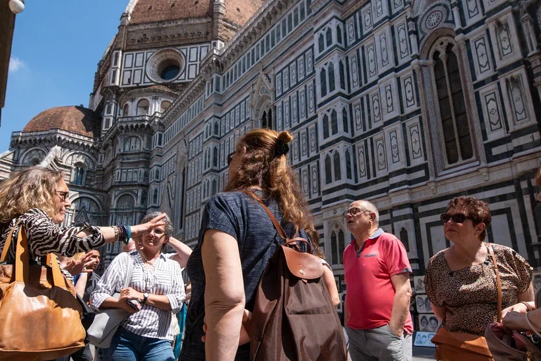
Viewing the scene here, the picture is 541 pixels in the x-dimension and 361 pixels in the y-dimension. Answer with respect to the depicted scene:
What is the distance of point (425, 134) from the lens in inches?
455

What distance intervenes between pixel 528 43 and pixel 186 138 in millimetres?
21391

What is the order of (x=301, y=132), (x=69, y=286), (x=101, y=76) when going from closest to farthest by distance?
1. (x=69, y=286)
2. (x=301, y=132)
3. (x=101, y=76)

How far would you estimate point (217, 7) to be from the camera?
40591 mm

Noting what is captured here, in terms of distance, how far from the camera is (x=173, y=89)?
38.1 m

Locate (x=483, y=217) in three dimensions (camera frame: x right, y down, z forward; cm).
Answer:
(124, 22, 228)

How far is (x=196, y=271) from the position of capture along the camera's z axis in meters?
1.41

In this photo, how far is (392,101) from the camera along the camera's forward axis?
1278 centimetres

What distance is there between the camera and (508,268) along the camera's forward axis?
85.6 inches

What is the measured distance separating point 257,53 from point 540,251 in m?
16.8

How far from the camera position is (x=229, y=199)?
1403mm

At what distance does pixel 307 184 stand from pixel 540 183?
13.8m

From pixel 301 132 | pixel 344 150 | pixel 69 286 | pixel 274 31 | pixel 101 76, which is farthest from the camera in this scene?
pixel 101 76

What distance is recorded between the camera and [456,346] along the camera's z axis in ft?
6.55

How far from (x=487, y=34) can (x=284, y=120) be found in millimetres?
8907

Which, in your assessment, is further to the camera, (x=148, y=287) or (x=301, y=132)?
(x=301, y=132)

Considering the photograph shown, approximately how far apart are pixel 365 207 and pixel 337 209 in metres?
10.6

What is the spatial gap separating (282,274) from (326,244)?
1256 cm

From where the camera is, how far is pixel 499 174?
955 cm

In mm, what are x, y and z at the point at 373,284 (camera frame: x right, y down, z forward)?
(716, 731, 2720)

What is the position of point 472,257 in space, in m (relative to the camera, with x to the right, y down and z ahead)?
(1.15, 0.45, 2.23)

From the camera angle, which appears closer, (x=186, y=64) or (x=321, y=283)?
(x=321, y=283)

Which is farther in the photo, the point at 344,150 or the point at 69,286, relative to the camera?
the point at 344,150
